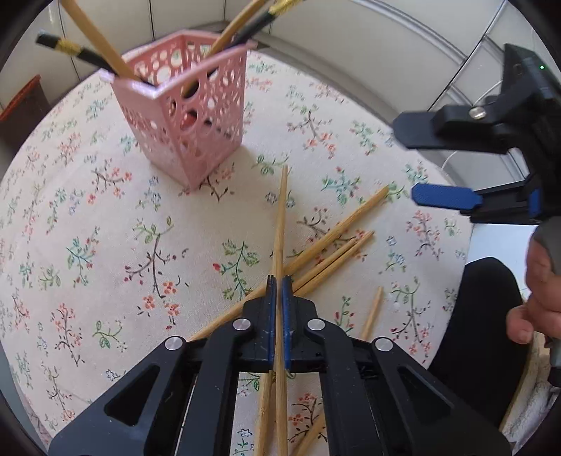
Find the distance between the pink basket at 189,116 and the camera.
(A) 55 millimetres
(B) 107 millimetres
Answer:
(B)
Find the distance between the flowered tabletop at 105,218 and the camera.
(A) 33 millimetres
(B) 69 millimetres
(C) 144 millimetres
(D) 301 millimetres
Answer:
(C)
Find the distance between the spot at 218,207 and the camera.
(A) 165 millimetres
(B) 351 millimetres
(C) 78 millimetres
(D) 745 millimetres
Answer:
(A)
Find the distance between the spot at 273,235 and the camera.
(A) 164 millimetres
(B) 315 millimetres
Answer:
(A)
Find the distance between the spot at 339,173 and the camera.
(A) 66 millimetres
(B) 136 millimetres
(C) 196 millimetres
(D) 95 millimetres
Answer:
(C)
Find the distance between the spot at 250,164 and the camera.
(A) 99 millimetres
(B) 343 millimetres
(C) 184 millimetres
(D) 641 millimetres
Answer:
(C)
